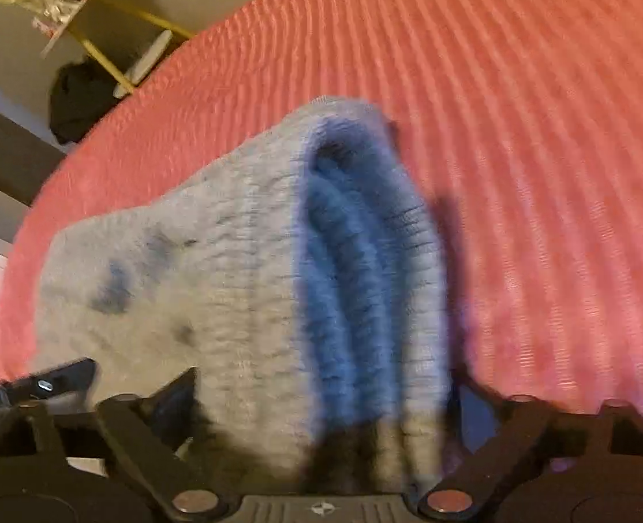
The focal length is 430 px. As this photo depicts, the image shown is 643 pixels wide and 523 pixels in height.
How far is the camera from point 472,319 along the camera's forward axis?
14.7cm

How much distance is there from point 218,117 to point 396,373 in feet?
0.957

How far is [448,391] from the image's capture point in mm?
122

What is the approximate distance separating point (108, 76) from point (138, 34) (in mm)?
254

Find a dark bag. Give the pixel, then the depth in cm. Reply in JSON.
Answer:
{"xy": [81, 101], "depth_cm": 169.6}

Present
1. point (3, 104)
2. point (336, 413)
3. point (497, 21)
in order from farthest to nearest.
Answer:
point (3, 104), point (497, 21), point (336, 413)

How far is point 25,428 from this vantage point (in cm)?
7.1

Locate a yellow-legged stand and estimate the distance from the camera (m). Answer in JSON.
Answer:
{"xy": [104, 61], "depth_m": 1.472}

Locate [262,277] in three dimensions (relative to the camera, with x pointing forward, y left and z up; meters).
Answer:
(0.112, 0.015, -0.004)

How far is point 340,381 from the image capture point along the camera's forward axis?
113 mm

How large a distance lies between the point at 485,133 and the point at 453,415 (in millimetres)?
123

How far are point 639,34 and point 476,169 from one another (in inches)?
4.51

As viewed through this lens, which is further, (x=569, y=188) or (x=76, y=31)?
(x=76, y=31)

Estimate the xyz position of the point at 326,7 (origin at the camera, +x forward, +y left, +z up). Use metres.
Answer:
(0.317, -0.004, 0.214)

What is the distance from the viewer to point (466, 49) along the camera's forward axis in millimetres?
204

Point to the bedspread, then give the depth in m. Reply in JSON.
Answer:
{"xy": [606, 142], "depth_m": 0.138}

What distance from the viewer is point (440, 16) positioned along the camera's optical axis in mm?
228

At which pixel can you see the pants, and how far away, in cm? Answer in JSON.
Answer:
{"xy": [259, 275], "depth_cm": 11.3}

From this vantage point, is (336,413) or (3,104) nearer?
(336,413)

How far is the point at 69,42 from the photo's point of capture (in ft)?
5.705

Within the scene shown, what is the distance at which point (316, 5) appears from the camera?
0.330m
